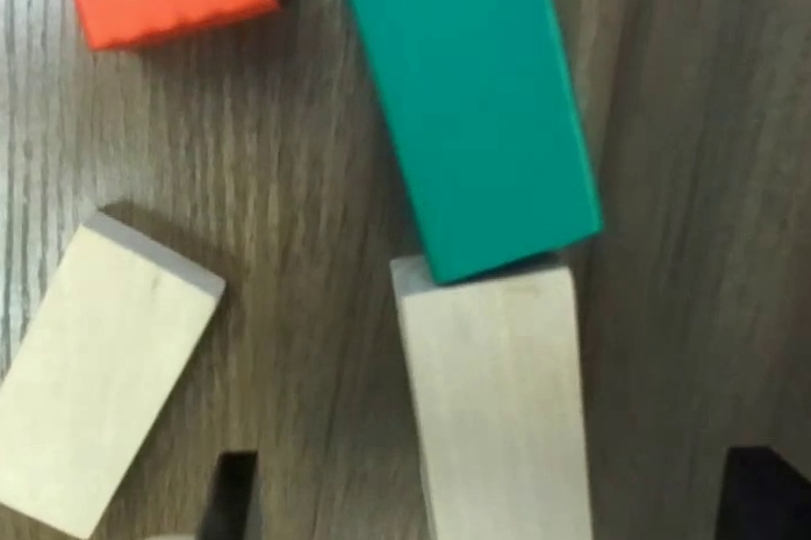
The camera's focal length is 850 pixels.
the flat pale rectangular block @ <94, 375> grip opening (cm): 3
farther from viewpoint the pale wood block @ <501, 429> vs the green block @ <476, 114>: pale wood block
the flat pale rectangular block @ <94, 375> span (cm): 6
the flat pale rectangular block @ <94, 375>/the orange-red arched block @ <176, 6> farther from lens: flat pale rectangular block
